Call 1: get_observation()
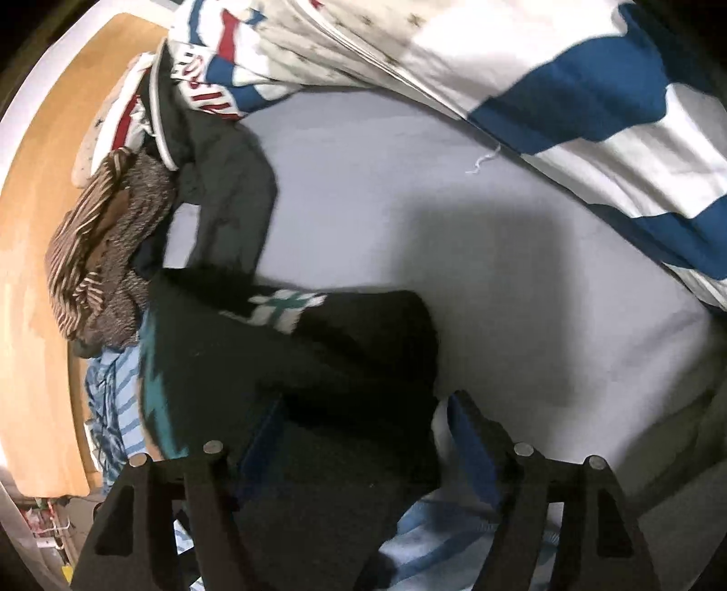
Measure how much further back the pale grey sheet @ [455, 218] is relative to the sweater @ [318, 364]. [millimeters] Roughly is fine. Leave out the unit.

25

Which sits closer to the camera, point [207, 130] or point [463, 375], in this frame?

point [463, 375]

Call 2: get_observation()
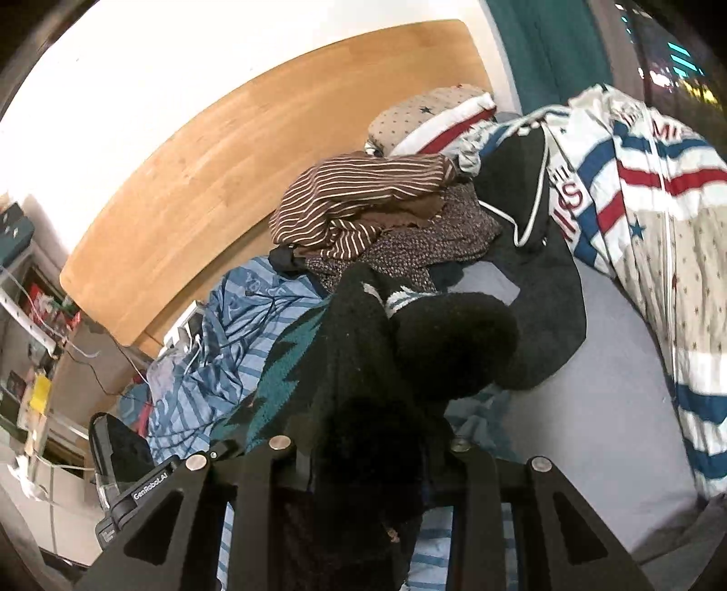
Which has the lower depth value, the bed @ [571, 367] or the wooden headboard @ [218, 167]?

bed

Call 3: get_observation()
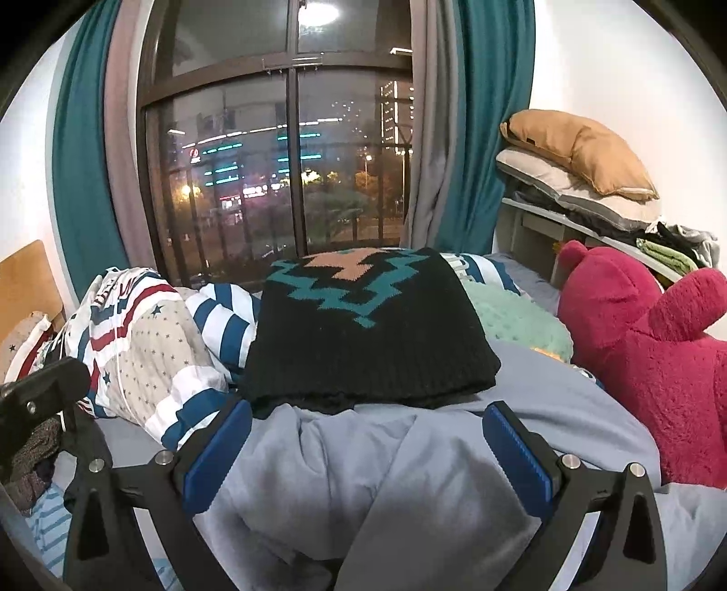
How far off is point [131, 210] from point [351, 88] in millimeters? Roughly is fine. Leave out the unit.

947

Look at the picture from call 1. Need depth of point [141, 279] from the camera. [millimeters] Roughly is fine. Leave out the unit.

296

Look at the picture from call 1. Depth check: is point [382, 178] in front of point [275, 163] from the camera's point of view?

yes

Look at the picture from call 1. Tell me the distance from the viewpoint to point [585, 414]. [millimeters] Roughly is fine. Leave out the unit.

100

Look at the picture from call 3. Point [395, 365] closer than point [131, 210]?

yes

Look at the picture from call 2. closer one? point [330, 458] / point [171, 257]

point [330, 458]

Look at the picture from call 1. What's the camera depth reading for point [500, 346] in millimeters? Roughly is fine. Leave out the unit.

125

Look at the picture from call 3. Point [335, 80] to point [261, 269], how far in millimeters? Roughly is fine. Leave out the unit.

857

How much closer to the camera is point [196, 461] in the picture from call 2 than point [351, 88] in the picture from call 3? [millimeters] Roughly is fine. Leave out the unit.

765

